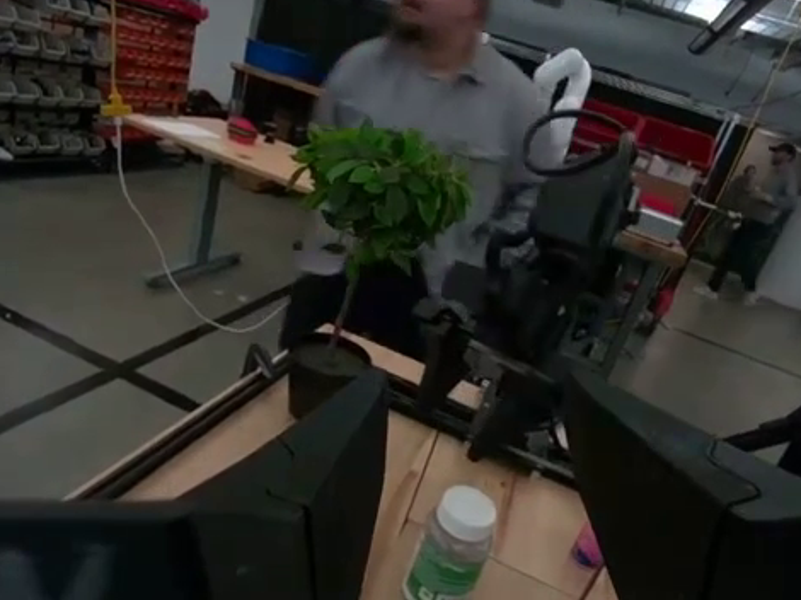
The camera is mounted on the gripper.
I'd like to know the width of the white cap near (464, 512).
About 5 cm across.

